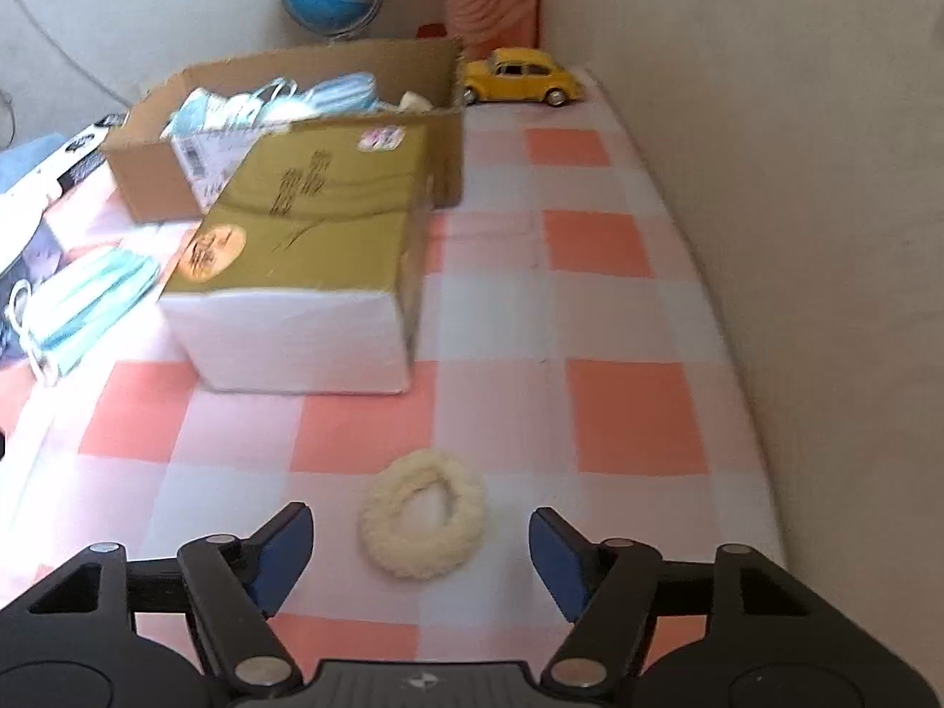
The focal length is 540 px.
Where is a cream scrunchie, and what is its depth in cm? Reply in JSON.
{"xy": [431, 553], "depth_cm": 17.8}
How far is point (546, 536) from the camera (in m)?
0.121
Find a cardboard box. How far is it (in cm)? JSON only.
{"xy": [295, 288], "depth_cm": 18.0}
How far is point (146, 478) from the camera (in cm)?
20.5
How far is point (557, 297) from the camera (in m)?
0.250
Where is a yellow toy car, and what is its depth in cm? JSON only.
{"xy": [514, 74], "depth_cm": 37.7}
